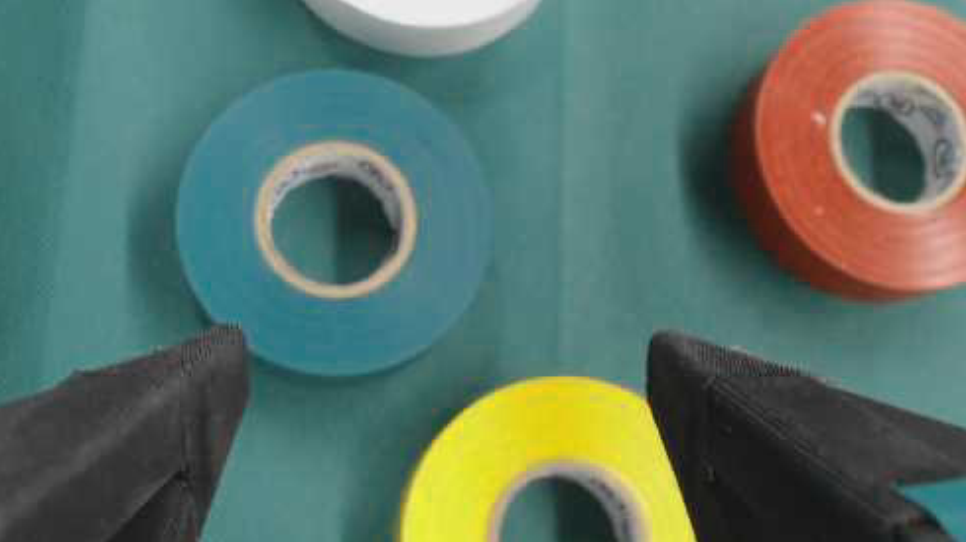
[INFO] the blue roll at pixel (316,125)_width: 7.1 centimeters
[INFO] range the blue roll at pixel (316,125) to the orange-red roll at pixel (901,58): 14.6 centimeters
